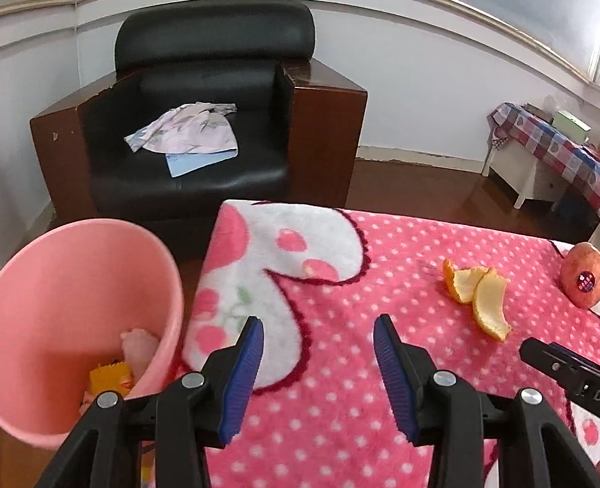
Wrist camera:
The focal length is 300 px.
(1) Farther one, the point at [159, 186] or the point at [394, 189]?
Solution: The point at [394, 189]
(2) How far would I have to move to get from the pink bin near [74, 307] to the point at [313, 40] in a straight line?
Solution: 46.5 in
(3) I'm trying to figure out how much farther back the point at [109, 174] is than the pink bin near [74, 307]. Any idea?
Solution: 15.4 in
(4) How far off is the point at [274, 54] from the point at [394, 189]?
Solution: 33.1 in
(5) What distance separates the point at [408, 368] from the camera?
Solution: 3.1 in
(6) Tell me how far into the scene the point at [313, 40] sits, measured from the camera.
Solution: 39.4 in
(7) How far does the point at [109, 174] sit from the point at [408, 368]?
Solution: 32.7 in
